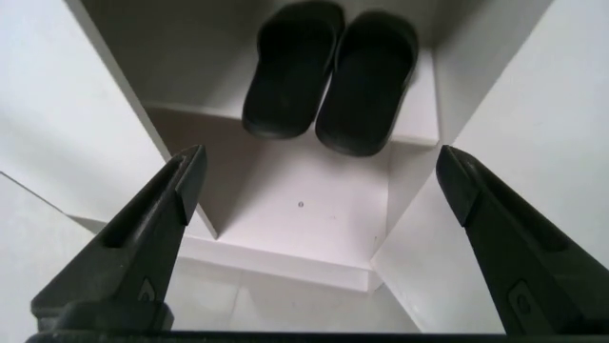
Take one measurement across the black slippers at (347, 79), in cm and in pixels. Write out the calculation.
Physical size ≈ 15.0 cm
Edges: (259, 61), (404, 91)
Apparent size = √((404 − 259)² + (91 − 61)²) = 148 px
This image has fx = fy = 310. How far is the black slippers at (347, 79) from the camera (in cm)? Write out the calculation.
Depth = focal length × physical size / apparent size = 310 × 15.0 / 148 = 31.4 cm
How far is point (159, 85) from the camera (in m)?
0.363
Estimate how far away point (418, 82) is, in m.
0.326
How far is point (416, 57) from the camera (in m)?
0.301
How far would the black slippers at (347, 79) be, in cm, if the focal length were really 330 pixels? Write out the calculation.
Depth = focal length × physical size / apparent size = 330 × 15.0 / 148 = 33.4 cm
